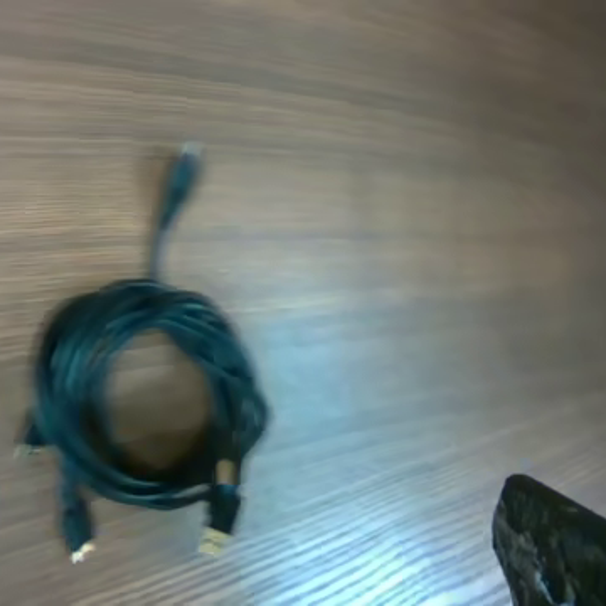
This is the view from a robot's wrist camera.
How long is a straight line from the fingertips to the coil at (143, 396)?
8.3 in

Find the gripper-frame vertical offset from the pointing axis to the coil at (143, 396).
4.1 in down

